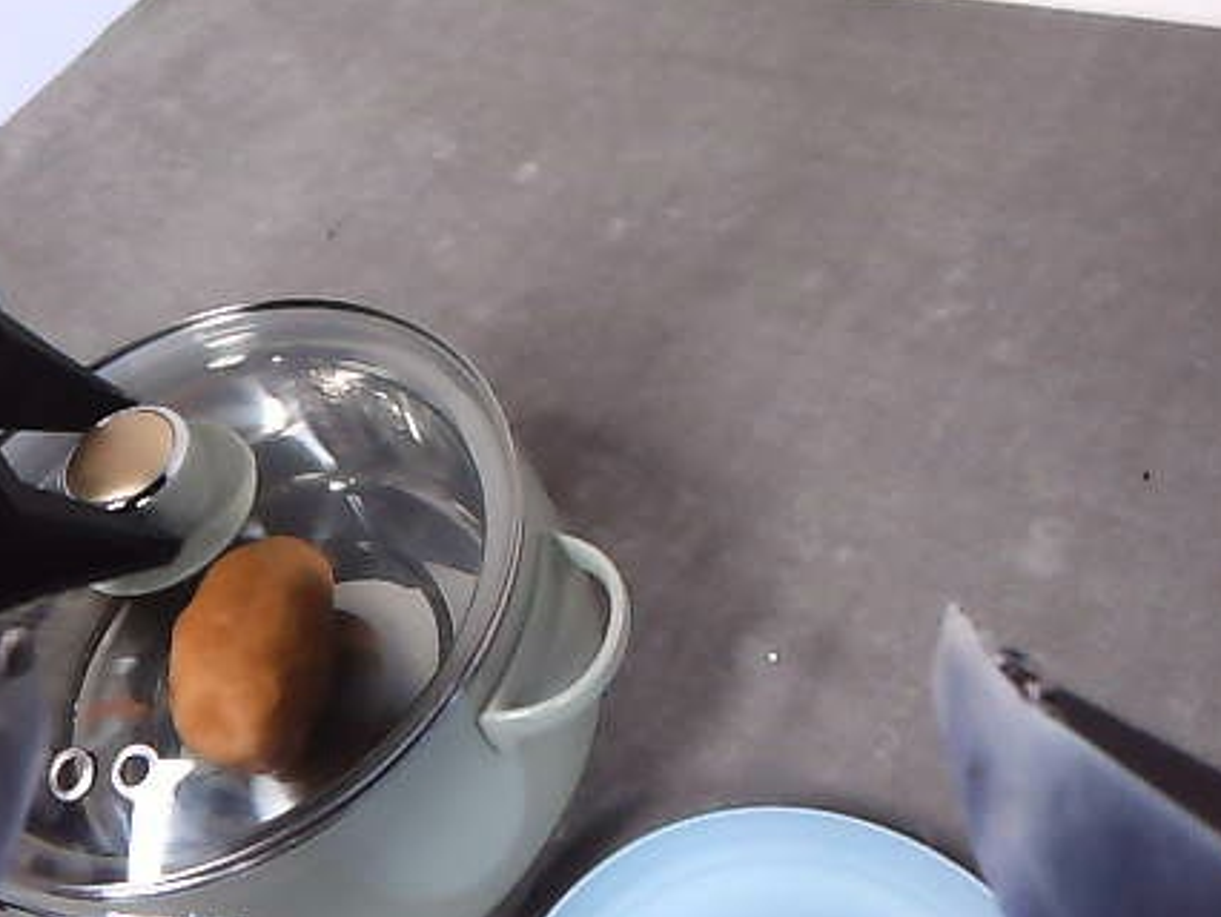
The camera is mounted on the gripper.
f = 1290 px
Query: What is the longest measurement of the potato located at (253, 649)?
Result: 8.9 cm.
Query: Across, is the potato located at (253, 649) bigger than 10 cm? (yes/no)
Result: No.
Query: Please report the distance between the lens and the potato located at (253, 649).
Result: 46.5 cm.
